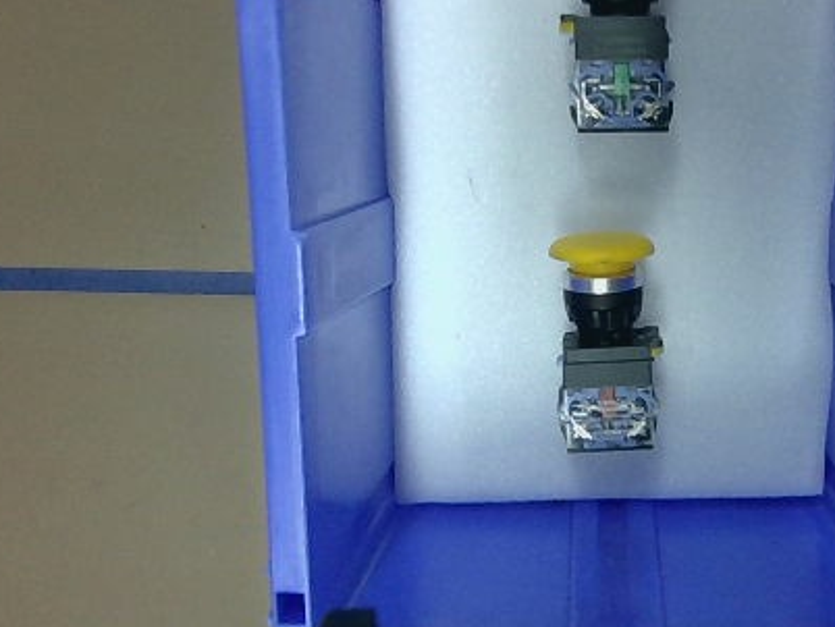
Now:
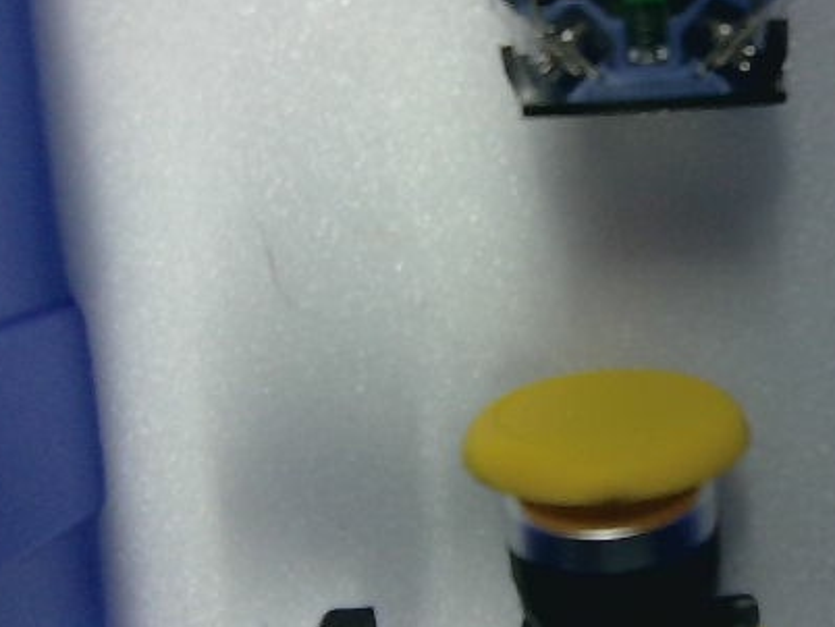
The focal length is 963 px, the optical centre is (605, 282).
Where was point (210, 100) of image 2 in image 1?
[451, 118]
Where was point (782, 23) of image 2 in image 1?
[670, 103]
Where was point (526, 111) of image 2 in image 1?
[578, 130]
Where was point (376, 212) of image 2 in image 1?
[514, 165]
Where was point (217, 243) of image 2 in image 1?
[449, 175]
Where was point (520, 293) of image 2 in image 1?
[569, 200]
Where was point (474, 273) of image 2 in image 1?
[551, 191]
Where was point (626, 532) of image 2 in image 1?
[608, 279]
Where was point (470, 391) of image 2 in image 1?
[547, 239]
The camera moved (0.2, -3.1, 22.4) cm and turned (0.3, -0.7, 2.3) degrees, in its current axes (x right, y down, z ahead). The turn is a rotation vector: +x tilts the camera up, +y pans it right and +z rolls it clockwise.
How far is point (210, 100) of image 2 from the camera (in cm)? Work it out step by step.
Match in image 1: (451, 118)
Lens distortion: small
Without the rotation = (451, 118) rotated by (-0.3, 0.7, -2.3) degrees = (457, 130)
Parallax in x = 457 − 210 = 247 px
Pixels from centre = 457 − 605 = -148 px
Depth = (focal length × move right − pixels from centre × move ahead) ÷ parallax = (963 × 0.2 − (-148) × 22.4) ÷ 247 = (192.6 − (-3315.2)) ÷ 247 = 3507.8 ÷ 247 = 14.2 cm
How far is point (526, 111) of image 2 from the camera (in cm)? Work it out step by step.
Match in image 1: (578, 130)
Lens distortion: small
Without the rotation = (578, 130) rotated by (-0.3, 0.7, -2.3) degrees = (584, 136)
Parallax in x = 584 − 526 = 58 px
Pixels from centre = 584 − 605 = -21 px
Depth = (focal length × move right − pixels from centre × move ahead) ÷ parallax = (963 × 0.2 − (-21) × 22.4) ÷ 58 = (192.6 − (-470.4)) ÷ 58 = 663 ÷ 58 = 11.4 cm
